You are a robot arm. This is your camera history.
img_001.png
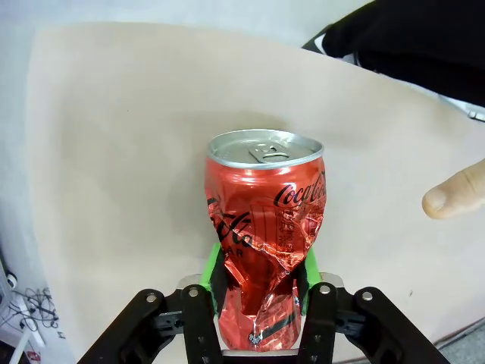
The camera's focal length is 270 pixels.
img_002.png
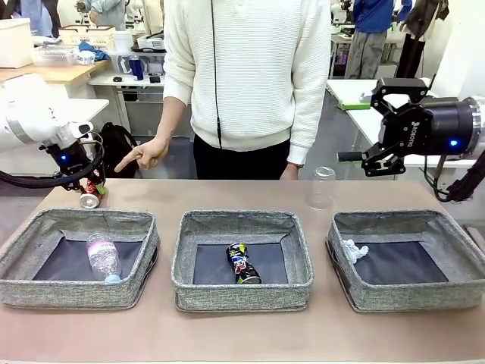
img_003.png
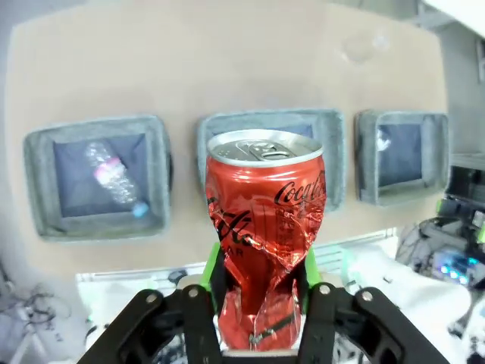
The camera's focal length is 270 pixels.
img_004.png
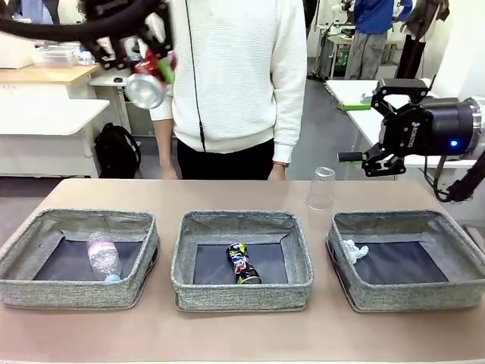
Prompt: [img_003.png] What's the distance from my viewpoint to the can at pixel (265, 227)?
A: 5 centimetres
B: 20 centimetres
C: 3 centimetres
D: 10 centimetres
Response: D

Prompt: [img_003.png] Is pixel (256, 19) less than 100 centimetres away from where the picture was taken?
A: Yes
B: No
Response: A

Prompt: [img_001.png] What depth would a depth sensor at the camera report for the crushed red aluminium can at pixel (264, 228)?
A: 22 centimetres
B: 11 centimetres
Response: B

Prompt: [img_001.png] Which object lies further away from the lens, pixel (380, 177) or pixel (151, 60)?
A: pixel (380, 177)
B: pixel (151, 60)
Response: A

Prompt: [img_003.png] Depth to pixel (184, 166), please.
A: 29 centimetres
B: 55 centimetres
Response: B

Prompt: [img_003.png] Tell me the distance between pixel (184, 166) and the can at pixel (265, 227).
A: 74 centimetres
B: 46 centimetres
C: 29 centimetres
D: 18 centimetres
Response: B

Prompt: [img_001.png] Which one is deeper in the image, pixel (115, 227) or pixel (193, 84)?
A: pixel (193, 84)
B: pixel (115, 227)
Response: B

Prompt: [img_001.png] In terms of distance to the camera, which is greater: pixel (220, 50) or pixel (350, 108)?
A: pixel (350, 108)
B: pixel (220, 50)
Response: A

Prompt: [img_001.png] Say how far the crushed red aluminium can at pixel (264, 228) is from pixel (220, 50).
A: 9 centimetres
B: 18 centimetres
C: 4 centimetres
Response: A

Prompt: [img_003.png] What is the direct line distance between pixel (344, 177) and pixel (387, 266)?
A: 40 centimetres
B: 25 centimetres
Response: A

